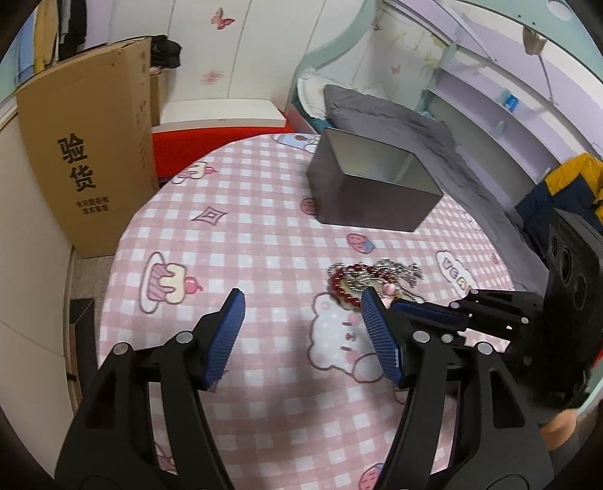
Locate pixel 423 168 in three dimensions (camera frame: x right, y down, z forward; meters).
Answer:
(0.160, -0.085, 0.274)

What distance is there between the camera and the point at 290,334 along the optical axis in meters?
0.163

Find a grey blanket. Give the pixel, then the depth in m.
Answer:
[395,117], 1.205 m

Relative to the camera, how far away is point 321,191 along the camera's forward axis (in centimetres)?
24.0

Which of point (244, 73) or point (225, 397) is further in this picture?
point (244, 73)

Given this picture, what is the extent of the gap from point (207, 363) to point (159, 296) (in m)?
0.114

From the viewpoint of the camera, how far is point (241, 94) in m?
1.172

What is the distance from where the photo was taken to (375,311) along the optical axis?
96mm

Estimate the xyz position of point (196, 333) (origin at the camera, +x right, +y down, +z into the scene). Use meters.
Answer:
(-0.041, 0.039, 0.077)

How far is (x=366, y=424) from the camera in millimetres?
125

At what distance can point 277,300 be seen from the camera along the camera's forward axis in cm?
17.8

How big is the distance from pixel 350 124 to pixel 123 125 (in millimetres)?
933

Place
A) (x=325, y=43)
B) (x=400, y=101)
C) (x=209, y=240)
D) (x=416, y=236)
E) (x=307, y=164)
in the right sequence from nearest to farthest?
1. (x=209, y=240)
2. (x=416, y=236)
3. (x=307, y=164)
4. (x=325, y=43)
5. (x=400, y=101)

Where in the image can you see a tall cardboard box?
(90, 162)

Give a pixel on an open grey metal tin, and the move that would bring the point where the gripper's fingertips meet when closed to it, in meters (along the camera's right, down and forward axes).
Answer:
(371, 196), offset (0.068, -0.070, 0.092)

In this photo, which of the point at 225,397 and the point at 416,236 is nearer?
the point at 225,397

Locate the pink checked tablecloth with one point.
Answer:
(245,241)

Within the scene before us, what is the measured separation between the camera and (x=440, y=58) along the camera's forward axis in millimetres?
1258

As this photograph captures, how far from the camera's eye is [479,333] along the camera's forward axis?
0.205m

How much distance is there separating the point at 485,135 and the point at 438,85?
0.603m

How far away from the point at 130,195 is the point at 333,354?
815mm
